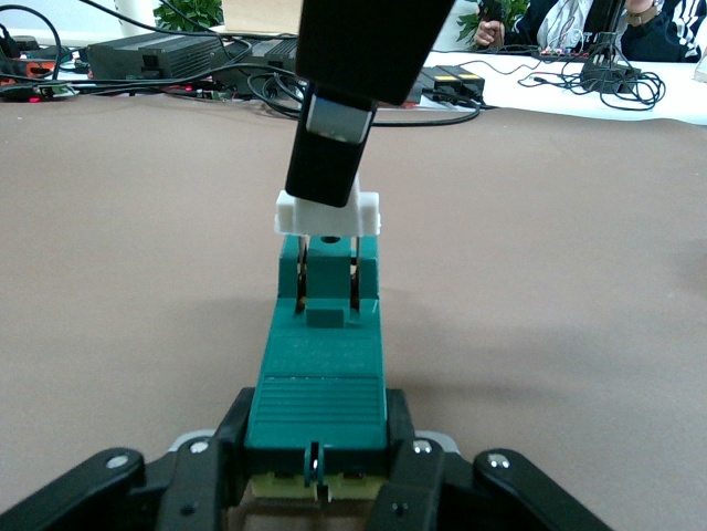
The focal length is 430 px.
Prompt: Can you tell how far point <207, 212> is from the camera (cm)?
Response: 30.7 cm

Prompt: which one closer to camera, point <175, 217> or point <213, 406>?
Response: point <213, 406>

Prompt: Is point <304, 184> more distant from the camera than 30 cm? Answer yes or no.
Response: no

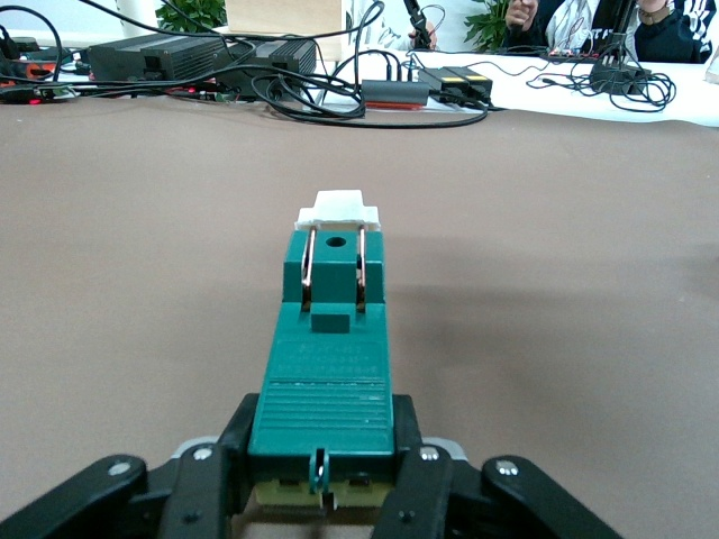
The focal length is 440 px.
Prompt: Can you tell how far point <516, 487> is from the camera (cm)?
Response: 10.1 cm

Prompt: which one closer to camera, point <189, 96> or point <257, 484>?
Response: point <257, 484>

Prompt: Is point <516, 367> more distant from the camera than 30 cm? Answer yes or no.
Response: no

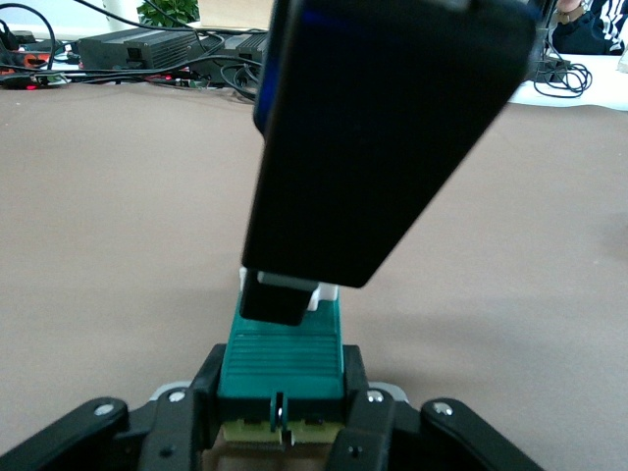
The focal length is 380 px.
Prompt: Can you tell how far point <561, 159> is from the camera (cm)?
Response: 38.6 cm

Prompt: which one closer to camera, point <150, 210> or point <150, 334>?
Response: point <150, 334>

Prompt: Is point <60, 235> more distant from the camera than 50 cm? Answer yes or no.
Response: no

